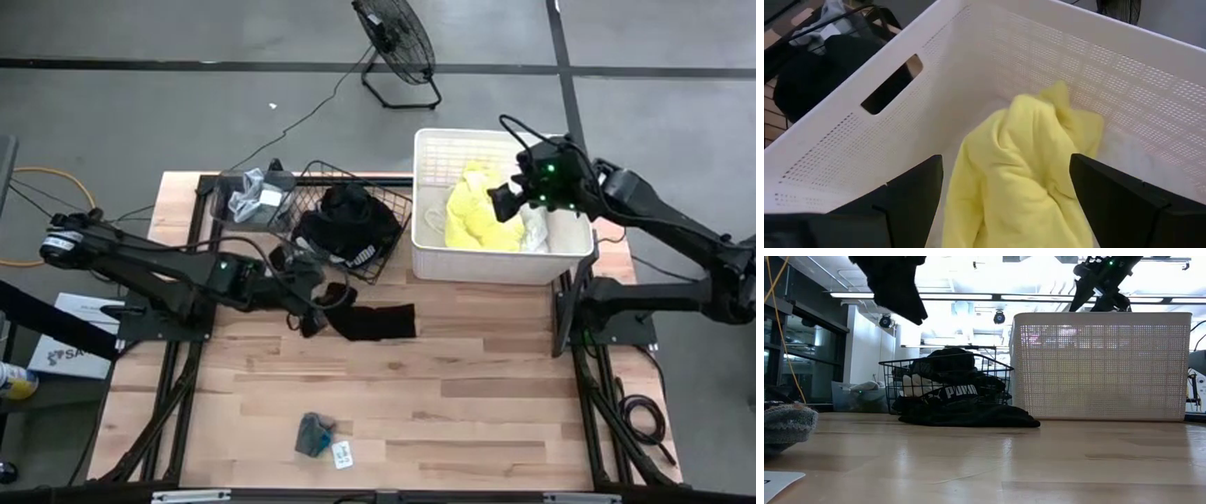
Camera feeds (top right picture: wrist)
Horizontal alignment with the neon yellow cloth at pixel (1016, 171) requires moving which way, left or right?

right

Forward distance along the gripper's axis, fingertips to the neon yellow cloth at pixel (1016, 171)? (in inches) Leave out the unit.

3.3

